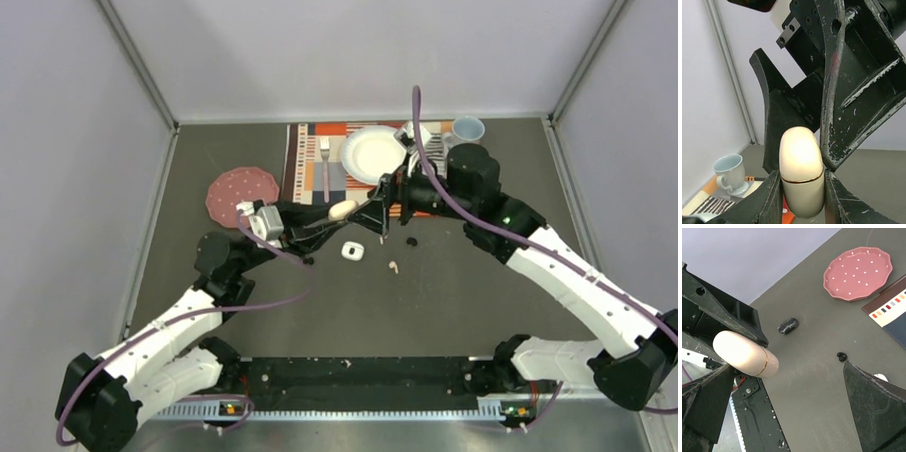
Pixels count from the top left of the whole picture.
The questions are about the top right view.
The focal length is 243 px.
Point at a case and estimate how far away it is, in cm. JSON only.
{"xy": [801, 171], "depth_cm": 11.5}
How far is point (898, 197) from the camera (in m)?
0.58
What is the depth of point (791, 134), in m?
0.13
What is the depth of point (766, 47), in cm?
81.4
